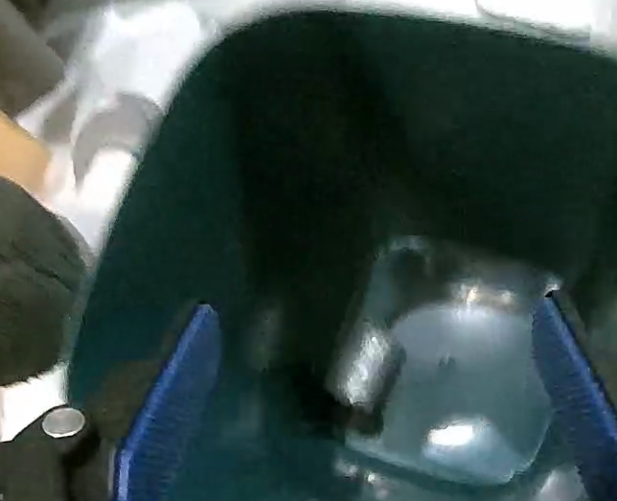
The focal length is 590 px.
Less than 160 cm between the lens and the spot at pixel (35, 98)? yes
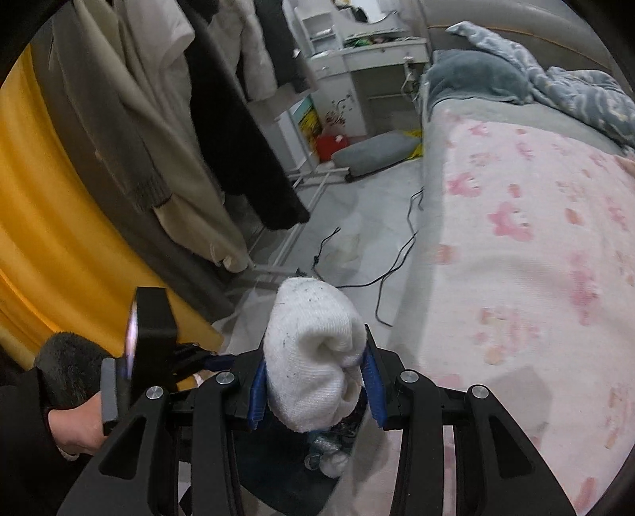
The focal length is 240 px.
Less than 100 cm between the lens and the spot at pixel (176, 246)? yes
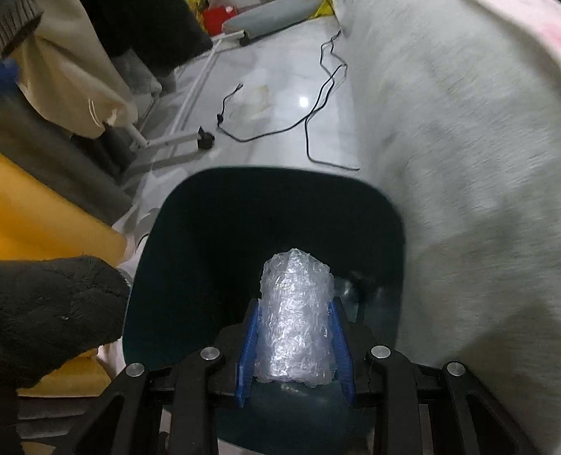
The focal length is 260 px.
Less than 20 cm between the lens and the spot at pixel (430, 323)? yes
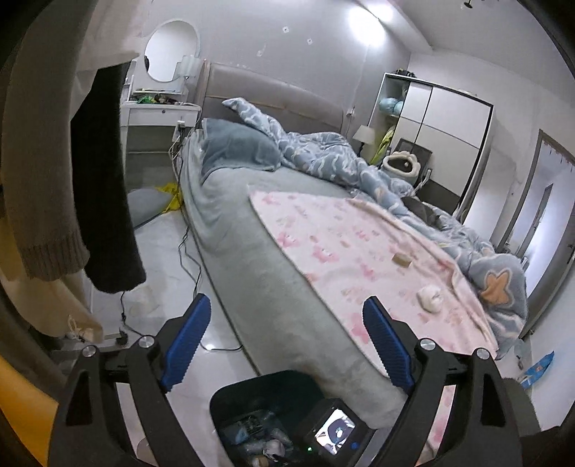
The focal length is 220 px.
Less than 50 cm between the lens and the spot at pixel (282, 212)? no
